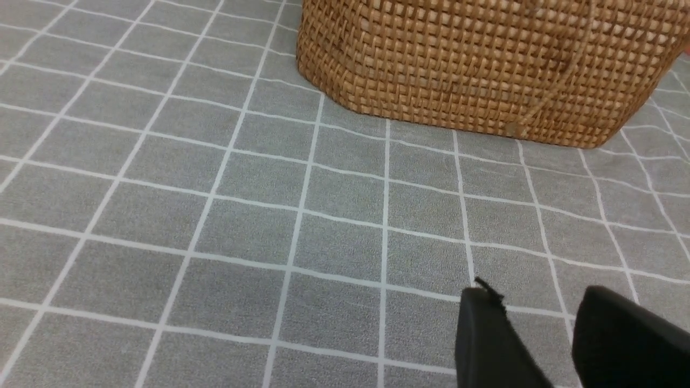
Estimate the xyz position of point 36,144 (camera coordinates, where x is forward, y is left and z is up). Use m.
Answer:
(0.258, 0.165, 0.030)

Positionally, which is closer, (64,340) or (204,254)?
(64,340)

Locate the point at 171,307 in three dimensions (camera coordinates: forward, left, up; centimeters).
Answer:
(21.0, 7.6, -4.6)

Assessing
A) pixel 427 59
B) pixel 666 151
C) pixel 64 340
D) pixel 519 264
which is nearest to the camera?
pixel 64 340

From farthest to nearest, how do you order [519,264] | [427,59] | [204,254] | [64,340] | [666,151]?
[666,151] → [427,59] → [519,264] → [204,254] → [64,340]

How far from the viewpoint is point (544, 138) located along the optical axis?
350mm

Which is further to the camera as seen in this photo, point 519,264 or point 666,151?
point 666,151

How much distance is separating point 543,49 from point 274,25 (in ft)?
0.683

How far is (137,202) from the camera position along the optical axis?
0.803ft

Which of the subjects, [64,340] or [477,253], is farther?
[477,253]

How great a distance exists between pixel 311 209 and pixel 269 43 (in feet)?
0.557

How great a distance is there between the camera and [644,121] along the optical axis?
407 millimetres

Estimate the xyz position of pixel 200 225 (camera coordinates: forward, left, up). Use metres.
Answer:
(0.243, 0.074, -0.013)

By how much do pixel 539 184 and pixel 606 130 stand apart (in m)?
0.075

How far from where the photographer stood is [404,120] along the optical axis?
338 mm

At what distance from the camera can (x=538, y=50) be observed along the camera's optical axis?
0.990ft

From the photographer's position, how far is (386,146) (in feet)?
1.040

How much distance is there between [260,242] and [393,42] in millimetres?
149

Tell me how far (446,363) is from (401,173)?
12.3cm

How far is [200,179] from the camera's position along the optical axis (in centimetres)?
26.4

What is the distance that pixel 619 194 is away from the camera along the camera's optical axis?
0.331 m

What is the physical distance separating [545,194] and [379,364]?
0.561ft

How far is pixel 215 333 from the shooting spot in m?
0.206
